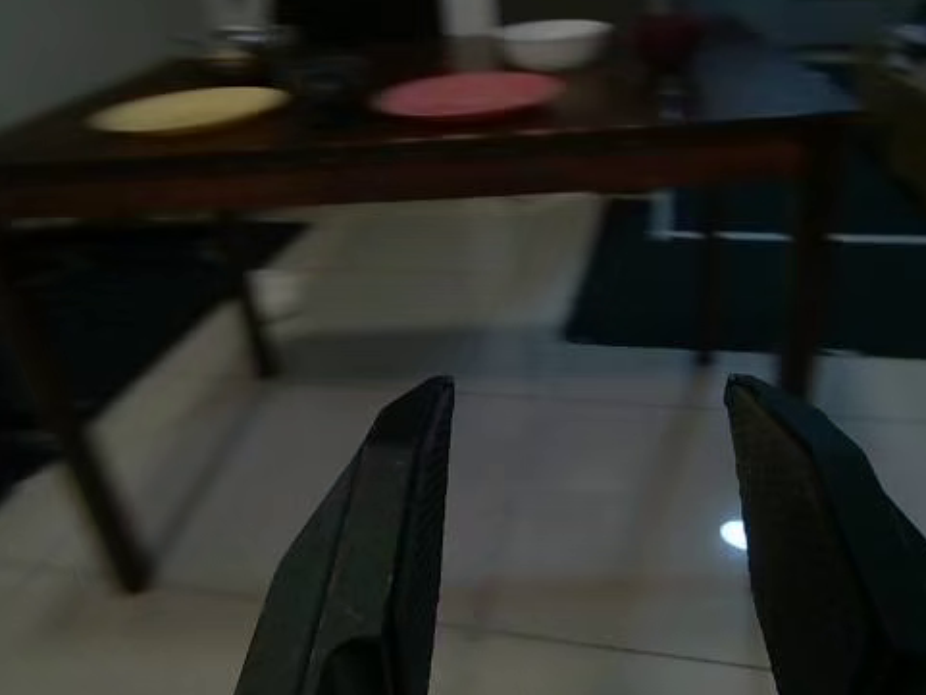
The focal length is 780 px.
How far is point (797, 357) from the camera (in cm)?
84.3
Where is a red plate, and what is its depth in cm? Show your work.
Position in the image: (437, 102)
Edge pixels: (376, 101), (560, 92)
Size in pixels = sqrt((560 - 376)**2 + (101 - 92)**2) = 184 px
Real size ~ 20.5 cm
Distance = focal length * real size / size in pixels = 780 * 20.5 / 184 = 86.9 cm
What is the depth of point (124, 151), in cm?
83.5
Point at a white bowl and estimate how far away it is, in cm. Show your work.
Position in the image: (536, 45)
Edge pixels: (501, 45), (605, 45)
Size in pixels = 605 - 501 = 104 px
Real size ~ 13.5 cm
Distance = focal length * real size / size in pixels = 780 * 13.5 / 104 = 101.2 cm
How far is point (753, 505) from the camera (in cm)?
10.4
